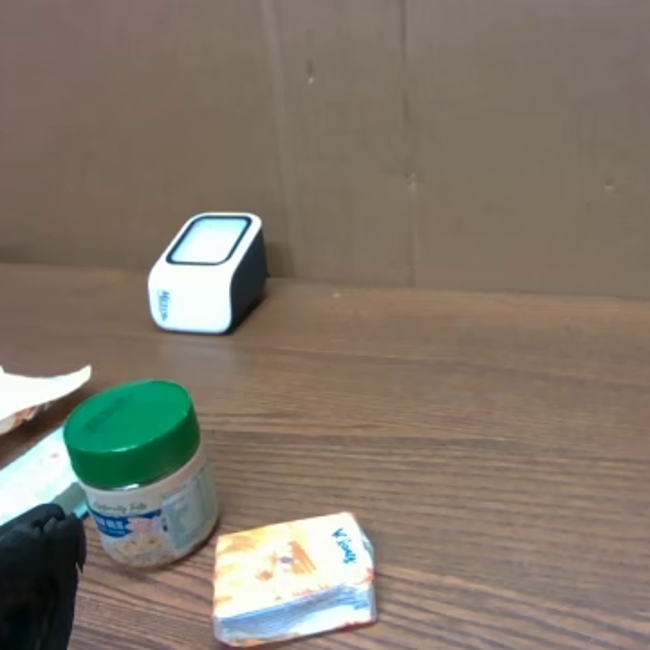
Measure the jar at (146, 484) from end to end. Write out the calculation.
Physical span ≈ 10.0 cm
Opposite edges: (117, 386), (170, 561)
Span in pixels = √((170 - 117)² + (561 - 386)²) = 183 px
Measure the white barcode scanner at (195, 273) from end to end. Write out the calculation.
Physical span ≈ 11.5 cm
Opposite edges: (150, 273), (266, 273)
Span in pixels = 266 - 150 = 116 px
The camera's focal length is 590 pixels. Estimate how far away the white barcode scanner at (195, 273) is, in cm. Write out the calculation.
Distance = focal length × physical span / span in pixels = 590 × 11.5 / 116 = 58.5 cm
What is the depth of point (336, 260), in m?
0.68
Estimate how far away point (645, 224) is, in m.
0.56
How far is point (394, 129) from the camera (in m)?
0.59
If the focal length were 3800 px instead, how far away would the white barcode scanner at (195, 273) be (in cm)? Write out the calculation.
Distance = focal length × physical span / span in pixels = 3800 × 11.5 / 116 = 376.7 cm
